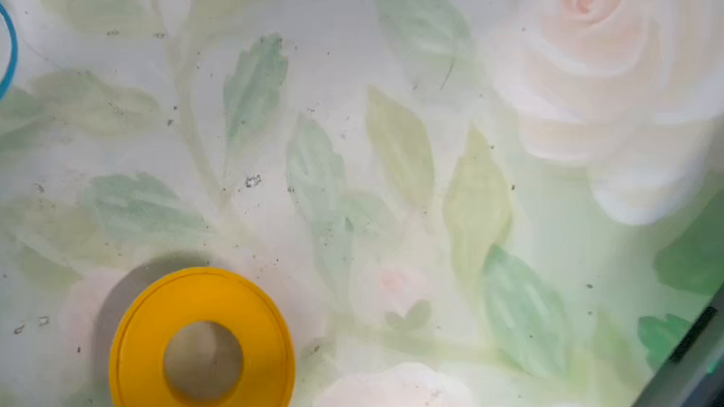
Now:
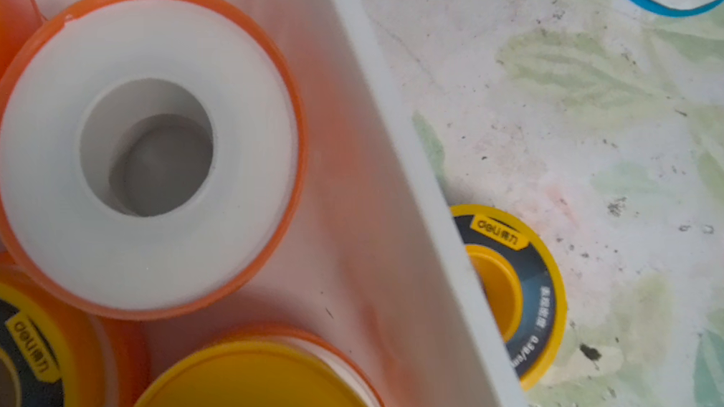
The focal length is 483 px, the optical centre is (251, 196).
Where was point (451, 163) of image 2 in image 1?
out of view
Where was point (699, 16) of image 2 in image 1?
out of view
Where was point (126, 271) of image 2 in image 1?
out of view
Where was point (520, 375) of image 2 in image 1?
out of view
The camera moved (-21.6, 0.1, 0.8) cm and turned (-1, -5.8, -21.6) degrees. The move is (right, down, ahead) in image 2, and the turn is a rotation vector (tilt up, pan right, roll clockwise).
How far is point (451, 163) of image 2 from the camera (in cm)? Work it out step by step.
Match in image 1: out of view, so can't triangulate
Depth by eye: about 16.1 cm
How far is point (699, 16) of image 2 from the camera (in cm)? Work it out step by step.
Match in image 1: out of view, so can't triangulate
Depth by eye: about 16.9 cm
